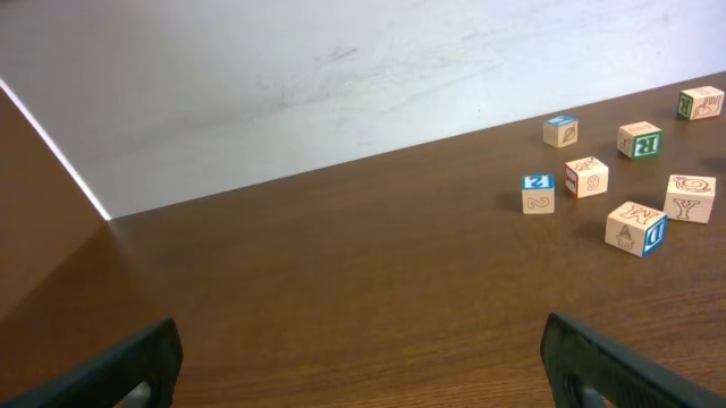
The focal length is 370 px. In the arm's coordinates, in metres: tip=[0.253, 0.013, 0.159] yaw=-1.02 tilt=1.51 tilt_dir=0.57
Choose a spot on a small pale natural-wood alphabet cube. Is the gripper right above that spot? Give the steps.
Small pale natural-wood alphabet cube: pixel (636, 226)
Spot straight below the gripper: below the image
Offset right in the image ≈ 0.191 m
Offset up in the image ≈ 0.181 m
Image right, in the arm's axes = (cos(yaw), sin(yaw)) = (cos(-1.02), sin(-1.02)) = (0.523, -0.852)
Image up, in the arm's axes = (-sin(yaw), cos(yaw)) = (0.852, 0.523)
Move = offset right × image right + offset up × image up = 0.191 × (0.523, -0.852) + 0.181 × (0.852, 0.523) = (0.254, -0.068) m
New position = tip + move = (0.253, 0.013) + (0.254, -0.068) = (0.507, -0.055) m
Length of the move = √(0.254² + (-0.068)²) = 0.263 m
Lined up (within 0.02 m)? 0.263 ≥ 0.02, so no
